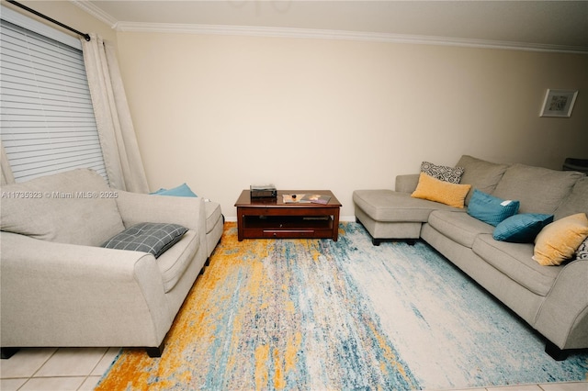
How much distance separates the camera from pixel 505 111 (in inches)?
125

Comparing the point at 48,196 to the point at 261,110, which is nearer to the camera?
the point at 48,196

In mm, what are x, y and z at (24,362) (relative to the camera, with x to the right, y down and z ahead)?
(-1515, 937, 1316)

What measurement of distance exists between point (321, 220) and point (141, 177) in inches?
87.1

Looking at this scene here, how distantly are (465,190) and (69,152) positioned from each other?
405 centimetres

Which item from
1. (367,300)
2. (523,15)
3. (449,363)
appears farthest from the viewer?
(523,15)

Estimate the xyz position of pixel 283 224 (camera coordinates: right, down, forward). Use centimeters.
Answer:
(-13, 34, 279)

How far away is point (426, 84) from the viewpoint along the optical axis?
3020mm

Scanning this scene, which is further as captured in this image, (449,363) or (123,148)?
(123,148)

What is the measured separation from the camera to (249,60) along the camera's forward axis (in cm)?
281

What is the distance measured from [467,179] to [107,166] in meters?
4.10

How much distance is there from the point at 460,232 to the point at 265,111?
249 cm

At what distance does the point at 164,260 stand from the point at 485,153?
411cm

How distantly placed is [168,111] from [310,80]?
1.81 m

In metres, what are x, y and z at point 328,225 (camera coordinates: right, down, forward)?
(0.42, 0.36, 2.85)

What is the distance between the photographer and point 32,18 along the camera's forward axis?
5.76 feet

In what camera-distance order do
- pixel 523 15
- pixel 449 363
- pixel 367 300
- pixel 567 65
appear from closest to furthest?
pixel 449 363 < pixel 367 300 < pixel 523 15 < pixel 567 65

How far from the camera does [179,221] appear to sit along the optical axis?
1.91 meters

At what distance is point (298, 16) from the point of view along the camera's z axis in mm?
2391

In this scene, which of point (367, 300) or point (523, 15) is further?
point (523, 15)

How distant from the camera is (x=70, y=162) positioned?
2.16m

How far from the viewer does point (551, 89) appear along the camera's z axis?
316 cm

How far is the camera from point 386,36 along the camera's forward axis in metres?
2.80
